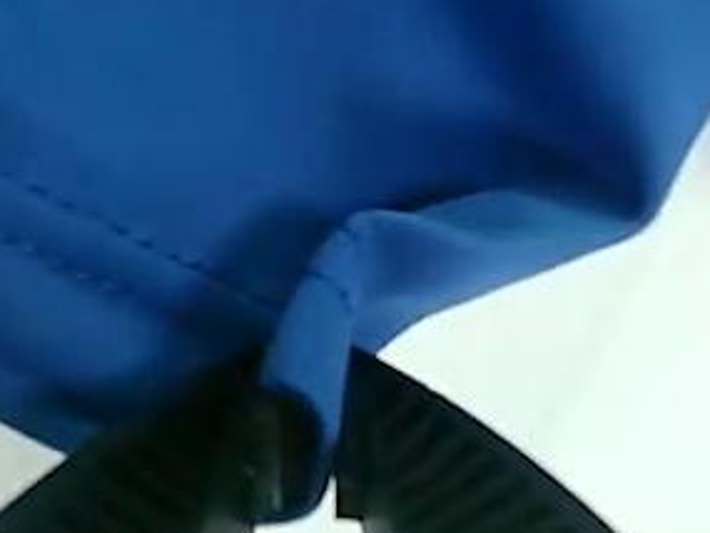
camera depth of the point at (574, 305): 14.9cm
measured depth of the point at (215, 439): 11.8cm
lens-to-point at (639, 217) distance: 13.7cm
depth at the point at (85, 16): 12.9cm
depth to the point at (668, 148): 13.3cm
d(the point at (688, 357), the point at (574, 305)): 1.8cm
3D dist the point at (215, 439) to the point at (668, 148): 6.3cm
